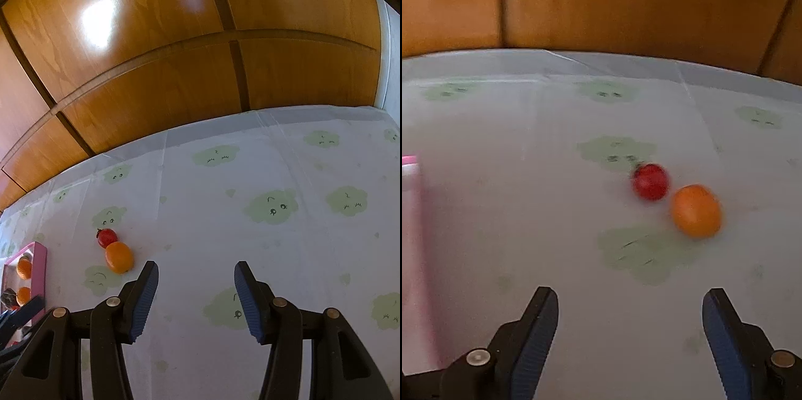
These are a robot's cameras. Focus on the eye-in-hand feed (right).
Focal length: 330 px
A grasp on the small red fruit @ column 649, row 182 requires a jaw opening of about 1 inch.
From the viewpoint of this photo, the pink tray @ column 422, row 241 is 7 inches away.
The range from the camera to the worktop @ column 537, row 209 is 9 inches.
